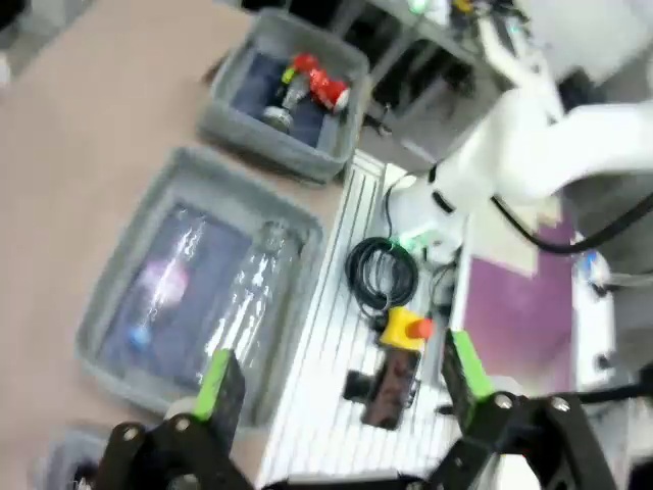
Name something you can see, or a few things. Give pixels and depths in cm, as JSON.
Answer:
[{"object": "basket", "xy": [230, 127], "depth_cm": 48.1}]

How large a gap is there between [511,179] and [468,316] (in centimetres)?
36.0

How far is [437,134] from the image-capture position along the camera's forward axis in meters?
2.054

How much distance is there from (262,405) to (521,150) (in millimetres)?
519

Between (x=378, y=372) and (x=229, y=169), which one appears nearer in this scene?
(x=229, y=169)

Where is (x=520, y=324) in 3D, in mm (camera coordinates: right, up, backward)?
(469, -178, -800)

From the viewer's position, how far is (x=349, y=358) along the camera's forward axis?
675 mm

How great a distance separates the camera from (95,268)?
0.394 metres

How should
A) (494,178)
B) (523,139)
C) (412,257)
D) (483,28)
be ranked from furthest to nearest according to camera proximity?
1. (483,28)
2. (412,257)
3. (494,178)
4. (523,139)

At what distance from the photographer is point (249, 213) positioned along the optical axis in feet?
1.611

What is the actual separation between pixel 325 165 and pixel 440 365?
50.8cm

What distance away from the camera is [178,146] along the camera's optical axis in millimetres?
392

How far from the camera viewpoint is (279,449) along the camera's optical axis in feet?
1.820

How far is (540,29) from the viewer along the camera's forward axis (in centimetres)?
231.0

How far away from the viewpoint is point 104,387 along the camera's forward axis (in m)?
0.353

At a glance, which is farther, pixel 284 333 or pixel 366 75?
pixel 366 75

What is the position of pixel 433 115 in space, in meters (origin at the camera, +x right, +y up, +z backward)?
(0.628, 0.796, -2.033)

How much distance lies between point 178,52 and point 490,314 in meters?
0.850
